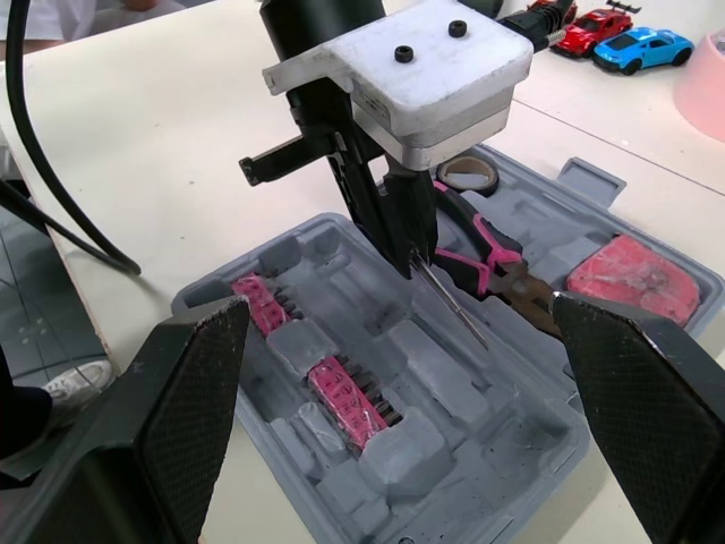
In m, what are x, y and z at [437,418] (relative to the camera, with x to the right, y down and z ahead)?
(0.035, 0.067, 0.205)

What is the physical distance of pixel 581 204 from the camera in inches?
11.32

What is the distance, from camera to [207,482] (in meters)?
0.075

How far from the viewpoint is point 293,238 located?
0.280 meters

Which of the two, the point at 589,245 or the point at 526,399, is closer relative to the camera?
the point at 526,399

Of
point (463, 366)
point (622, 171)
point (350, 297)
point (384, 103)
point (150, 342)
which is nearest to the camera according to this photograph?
point (150, 342)

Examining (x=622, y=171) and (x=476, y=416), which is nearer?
(x=476, y=416)

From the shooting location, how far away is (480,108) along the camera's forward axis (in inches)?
4.90

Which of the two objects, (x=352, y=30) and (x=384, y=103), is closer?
(x=384, y=103)

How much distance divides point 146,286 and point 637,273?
0.959 ft

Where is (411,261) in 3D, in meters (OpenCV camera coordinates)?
(0.026, -0.006, 0.227)

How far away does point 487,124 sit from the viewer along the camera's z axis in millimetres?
131

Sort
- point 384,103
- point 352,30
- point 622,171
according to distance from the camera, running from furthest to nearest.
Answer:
point 622,171
point 352,30
point 384,103

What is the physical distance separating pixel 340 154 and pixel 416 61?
0.223 ft

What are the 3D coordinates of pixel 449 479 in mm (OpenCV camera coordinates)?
(38, 88, 188)

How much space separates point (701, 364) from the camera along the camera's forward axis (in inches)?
2.54

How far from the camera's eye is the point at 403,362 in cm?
22.5

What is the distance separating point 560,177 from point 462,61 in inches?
8.19

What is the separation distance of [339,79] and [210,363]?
3.87 inches

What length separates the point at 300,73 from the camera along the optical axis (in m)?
0.151

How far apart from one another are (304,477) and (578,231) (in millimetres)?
218

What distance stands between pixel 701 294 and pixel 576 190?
0.315 ft

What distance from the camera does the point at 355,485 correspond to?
18.8 centimetres
